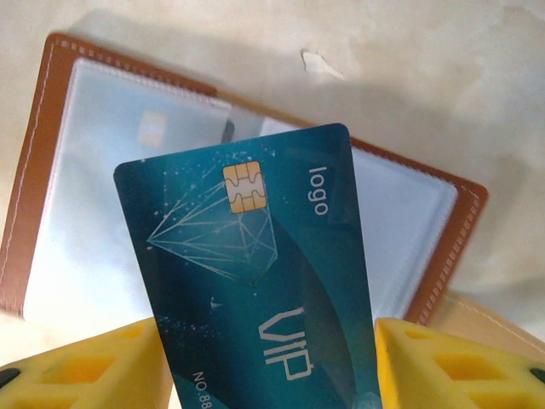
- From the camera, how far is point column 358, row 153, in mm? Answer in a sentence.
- Along the camera's viewing axis, point column 358, row 153 is 120 mm out.
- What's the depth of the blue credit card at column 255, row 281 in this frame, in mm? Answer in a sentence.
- In this image, the depth of the blue credit card at column 255, row 281 is roughly 81 mm.
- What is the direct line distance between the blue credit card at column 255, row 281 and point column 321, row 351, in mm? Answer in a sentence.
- In the real scene, the blue credit card at column 255, row 281 and point column 321, row 351 are separated by 27 mm, point to point.
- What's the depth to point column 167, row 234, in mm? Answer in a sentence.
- Point column 167, row 234 appears at a camera distance of 75 mm.
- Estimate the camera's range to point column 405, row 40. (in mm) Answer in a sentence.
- The distance between the camera and point column 405, row 40 comes out to 113 mm.
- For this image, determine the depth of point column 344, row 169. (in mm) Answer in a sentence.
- The estimated depth of point column 344, row 169 from the camera is 78 mm.
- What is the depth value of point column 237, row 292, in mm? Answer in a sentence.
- The estimated depth of point column 237, row 292 from the camera is 81 mm.
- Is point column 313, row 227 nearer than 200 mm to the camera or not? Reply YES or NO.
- YES.
